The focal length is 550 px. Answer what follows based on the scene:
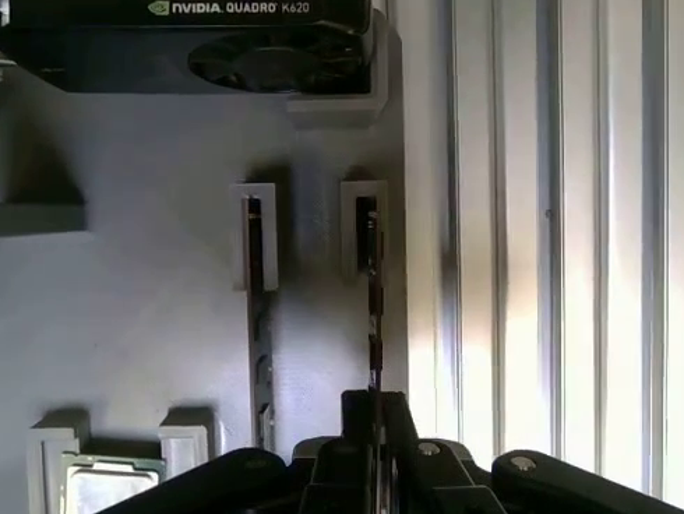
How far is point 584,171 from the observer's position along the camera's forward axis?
20.5cm

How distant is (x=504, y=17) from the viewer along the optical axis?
199mm

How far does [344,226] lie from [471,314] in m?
0.060

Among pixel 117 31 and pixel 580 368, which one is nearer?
pixel 117 31

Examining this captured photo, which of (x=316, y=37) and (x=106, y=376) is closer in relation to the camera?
(x=316, y=37)

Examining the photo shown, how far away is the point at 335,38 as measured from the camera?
0.133 meters

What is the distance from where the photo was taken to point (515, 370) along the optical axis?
21.2 cm

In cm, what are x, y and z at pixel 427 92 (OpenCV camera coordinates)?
(3.1, -6.0, 20.0)

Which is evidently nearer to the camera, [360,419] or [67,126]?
[360,419]

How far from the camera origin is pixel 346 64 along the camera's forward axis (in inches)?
6.01

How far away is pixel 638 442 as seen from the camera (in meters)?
0.217

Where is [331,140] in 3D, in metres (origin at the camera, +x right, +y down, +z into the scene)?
(-0.004, -0.042, 0.198)

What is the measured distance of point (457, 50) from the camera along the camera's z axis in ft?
0.653

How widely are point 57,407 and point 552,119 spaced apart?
212 mm

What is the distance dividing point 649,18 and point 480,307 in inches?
4.88

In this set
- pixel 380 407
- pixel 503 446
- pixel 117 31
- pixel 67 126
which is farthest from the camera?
pixel 503 446

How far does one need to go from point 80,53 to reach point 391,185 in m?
0.109

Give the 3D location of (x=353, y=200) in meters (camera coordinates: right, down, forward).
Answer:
(0.004, -0.019, 0.187)

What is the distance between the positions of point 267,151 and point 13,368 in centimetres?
12.4

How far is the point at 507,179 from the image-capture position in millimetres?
204

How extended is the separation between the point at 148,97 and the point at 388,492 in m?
0.152

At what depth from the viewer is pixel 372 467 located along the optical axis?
11.4 centimetres

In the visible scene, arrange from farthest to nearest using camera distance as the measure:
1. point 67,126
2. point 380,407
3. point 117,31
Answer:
point 67,126 > point 380,407 > point 117,31
